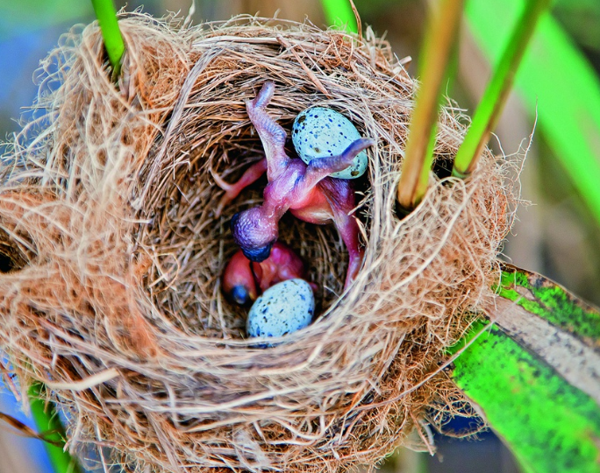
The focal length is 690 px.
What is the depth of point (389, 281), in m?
0.111
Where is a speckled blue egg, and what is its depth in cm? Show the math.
Position in the image: (327, 138)
Opposite edges: (297, 116), (366, 168)
Size in pixels = √((366 - 297)² + (168 - 116)²) = 86 px
True size ≈ 1.6 cm
Distance = focal length · true size / size in pixels = 690 · 1.6 / 86 = 12.8 cm
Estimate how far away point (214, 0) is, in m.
0.159
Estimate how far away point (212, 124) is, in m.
0.136
